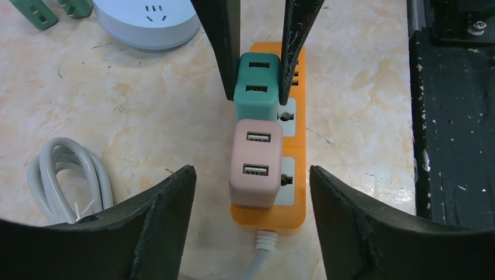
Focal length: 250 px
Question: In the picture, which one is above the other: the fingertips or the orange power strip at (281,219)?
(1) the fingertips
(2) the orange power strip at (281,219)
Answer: 1

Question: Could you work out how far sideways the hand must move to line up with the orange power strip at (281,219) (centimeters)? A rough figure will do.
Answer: Right: 2 cm.

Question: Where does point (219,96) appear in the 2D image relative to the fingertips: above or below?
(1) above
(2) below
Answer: 1

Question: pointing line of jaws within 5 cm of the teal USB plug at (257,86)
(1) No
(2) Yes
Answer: 2

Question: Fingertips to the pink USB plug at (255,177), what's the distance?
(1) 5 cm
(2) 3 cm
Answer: 2

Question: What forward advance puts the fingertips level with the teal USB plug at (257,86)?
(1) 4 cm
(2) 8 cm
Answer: 1

